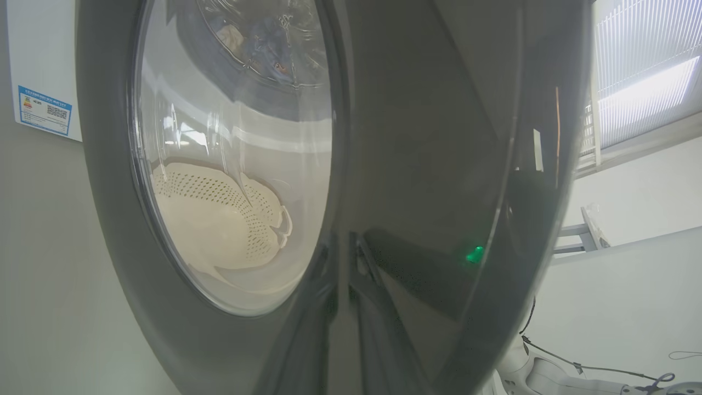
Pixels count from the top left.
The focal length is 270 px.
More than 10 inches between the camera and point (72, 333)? yes
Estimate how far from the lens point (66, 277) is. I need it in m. 0.452
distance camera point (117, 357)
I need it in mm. 453
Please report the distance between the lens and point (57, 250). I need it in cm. 45.8
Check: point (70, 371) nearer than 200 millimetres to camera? no
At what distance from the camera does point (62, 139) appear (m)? 0.393
